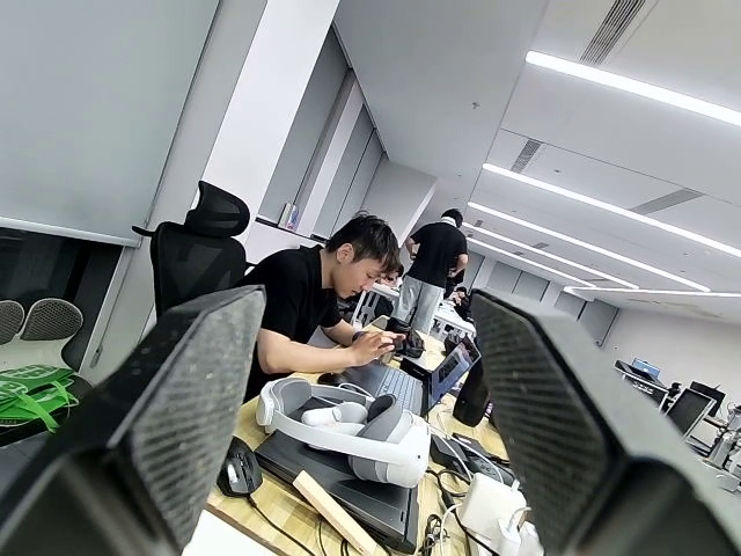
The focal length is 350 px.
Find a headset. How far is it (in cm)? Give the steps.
Position in the image: (384, 440)
Endpoints: (255, 413), (428, 447)
Size in the image = √((428 - 255)² + (447 - 413)²) = 176 px
True size ≈ 30.1 cm
Depth = focal length · true size / size in the image = 350 · 30.1 / 176 = 59.9 cm
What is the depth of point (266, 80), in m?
1.443
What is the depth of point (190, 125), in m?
1.342
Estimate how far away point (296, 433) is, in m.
0.569
